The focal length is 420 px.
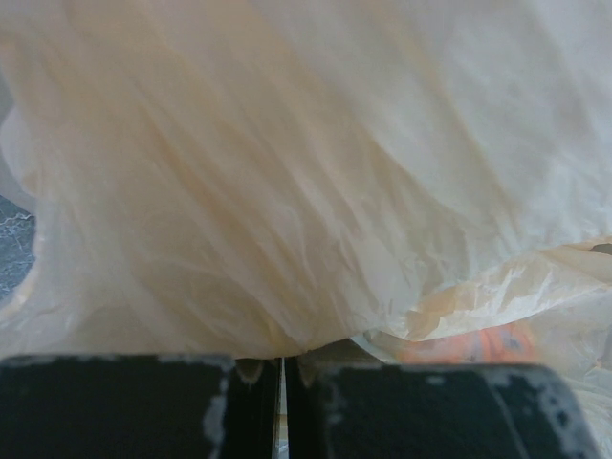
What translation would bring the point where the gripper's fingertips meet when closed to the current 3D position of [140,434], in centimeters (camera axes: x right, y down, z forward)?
(-0.4, -0.4, -12.0)

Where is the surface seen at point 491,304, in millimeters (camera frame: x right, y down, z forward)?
(63, 26, 143)

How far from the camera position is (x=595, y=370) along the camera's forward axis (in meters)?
0.168

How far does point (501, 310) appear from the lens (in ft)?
0.474

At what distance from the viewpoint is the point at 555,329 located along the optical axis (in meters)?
0.162

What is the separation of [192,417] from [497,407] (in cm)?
2.3

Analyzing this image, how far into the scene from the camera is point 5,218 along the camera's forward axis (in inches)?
5.64

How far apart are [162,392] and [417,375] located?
0.020 metres

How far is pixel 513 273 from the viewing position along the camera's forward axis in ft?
0.472

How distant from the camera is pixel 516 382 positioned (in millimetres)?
33

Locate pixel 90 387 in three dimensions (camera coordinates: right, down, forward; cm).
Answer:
(-1.7, 1.2, 3.1)

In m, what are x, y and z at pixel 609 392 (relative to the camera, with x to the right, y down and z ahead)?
(0.122, 0.066, 0.170)

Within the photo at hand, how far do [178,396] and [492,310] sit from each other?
0.135m

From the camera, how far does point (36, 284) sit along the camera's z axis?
0.138 m

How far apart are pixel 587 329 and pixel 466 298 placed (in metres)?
0.062

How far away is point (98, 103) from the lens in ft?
0.349

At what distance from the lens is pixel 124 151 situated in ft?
0.349

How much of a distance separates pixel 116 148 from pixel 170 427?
9.4 centimetres
